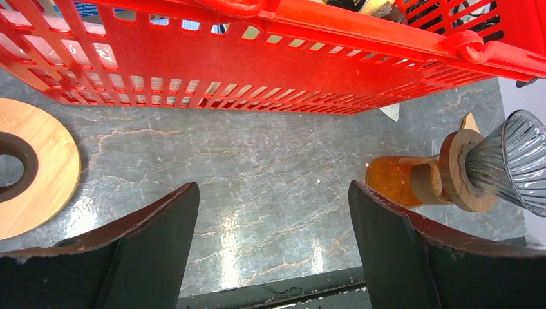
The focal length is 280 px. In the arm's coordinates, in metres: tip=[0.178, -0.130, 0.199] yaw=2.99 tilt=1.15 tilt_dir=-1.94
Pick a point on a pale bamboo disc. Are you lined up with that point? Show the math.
Pale bamboo disc: pixel (37, 140)
Spot straight below the gripper: (201, 204)
Gap right in the image ≈ -0.152 m
Gap up in the image ≈ 0.052 m
Image right, in the arm's axes = (cos(yaw), sin(yaw)) = (cos(2.99), sin(2.99)) = (-0.989, 0.151)
Image up, in the arm's axes = (-sin(yaw), cos(yaw)) = (-0.151, -0.989)
Move = gap right × image right + gap up × image up = -0.152 × (-0.989, 0.151) + 0.052 × (-0.151, -0.989) = (0.142, -0.074) m
New position = tip + move = (0.178, -0.130) + (0.142, -0.074) = (0.320, -0.204) m
Distance to move = √(0.142² + (-0.074)²) = 0.160 m
Lined up (within 0.02 m)? 0.160 ≥ 0.02, so no
